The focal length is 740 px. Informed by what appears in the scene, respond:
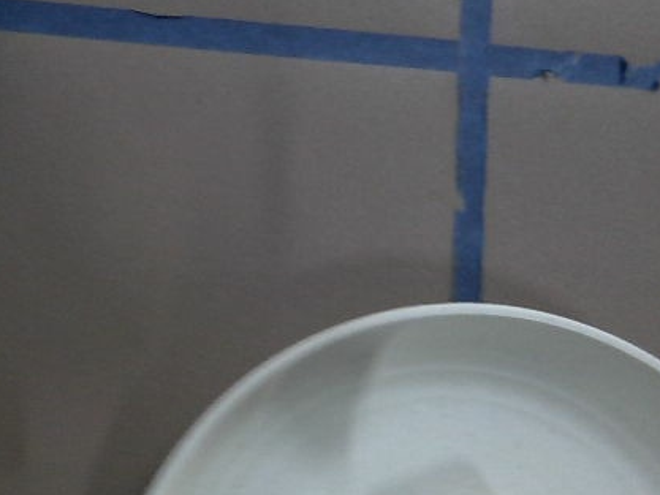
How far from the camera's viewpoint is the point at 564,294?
0.234m

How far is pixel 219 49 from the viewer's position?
223mm

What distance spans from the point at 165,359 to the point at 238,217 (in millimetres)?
48

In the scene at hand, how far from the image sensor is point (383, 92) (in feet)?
0.757

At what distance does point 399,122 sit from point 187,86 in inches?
2.58

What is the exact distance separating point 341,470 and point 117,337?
0.076 metres

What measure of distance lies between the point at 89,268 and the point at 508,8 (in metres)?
0.152

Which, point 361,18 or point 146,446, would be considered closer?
point 146,446

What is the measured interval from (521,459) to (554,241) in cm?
6.8

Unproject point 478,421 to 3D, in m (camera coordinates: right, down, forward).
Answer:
(0.044, 0.052, 0.221)

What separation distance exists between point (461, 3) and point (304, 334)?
0.114 m

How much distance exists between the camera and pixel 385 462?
0.710ft

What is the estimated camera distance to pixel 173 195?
0.218 metres

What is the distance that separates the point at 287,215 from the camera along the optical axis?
0.732 feet

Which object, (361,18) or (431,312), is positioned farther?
(361,18)

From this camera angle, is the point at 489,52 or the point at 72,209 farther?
the point at 489,52

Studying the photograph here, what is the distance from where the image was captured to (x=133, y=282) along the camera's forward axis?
0.215 m

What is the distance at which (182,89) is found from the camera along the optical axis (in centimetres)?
22.1

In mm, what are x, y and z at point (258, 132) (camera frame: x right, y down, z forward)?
(-22, -35, 224)

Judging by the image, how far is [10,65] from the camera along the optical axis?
8.41 inches

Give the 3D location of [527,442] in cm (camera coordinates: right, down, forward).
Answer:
(5.9, 5.8, 22.3)
